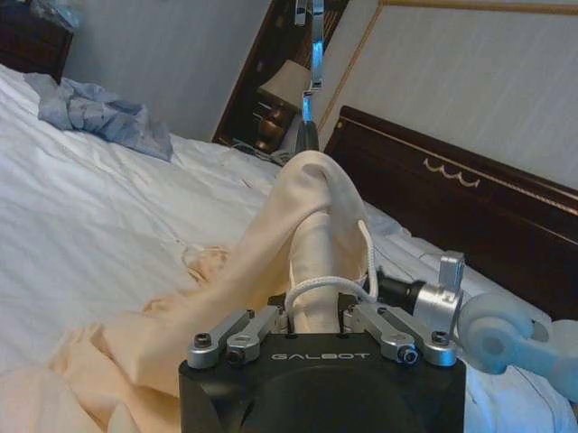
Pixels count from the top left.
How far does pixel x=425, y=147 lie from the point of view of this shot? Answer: Roughly 2.06 metres.
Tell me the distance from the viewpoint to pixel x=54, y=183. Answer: 0.66 metres.
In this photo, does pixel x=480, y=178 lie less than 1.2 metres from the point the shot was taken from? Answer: No
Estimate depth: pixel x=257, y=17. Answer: 3.64 metres from the camera.
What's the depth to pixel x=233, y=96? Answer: 3.81 metres, roughly.
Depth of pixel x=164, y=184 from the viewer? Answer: Somewhere near 0.94 metres.
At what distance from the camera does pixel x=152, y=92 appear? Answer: The depth is 3.44 metres.
